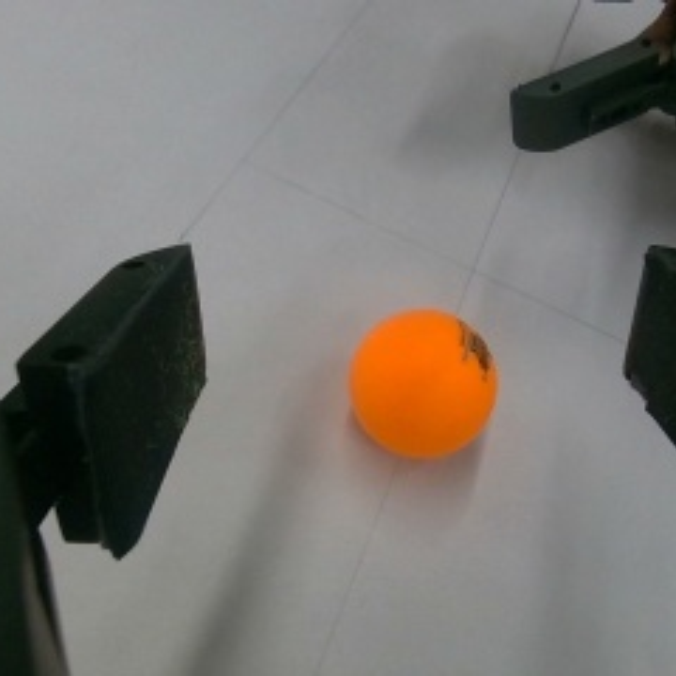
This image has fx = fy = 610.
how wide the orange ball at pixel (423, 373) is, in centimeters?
Approx. 3.8 cm
